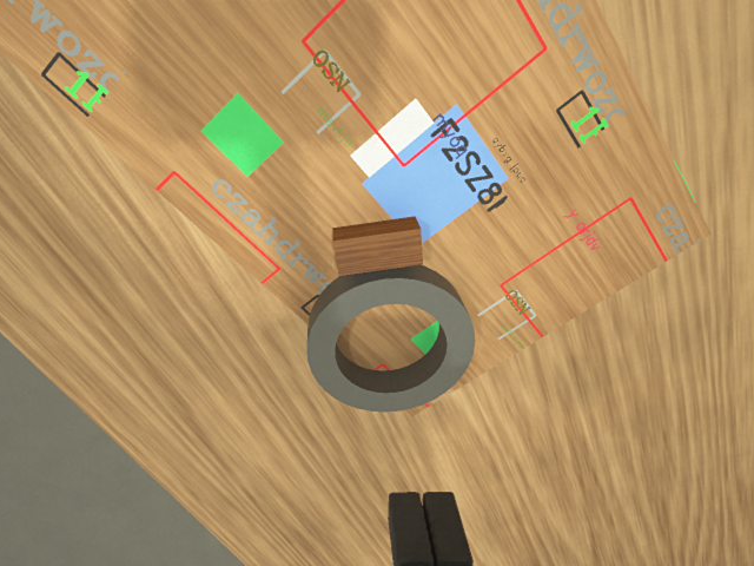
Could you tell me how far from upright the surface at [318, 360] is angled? ~90 degrees
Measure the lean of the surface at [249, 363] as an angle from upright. ~90 degrees
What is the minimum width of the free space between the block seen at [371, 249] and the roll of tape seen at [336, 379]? ~0.4 centimetres
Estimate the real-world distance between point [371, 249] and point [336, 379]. ~10.1 centimetres
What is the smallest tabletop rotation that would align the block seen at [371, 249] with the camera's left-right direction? ~6 degrees
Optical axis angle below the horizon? ~59 degrees
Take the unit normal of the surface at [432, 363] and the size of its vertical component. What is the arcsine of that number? ~1 degree
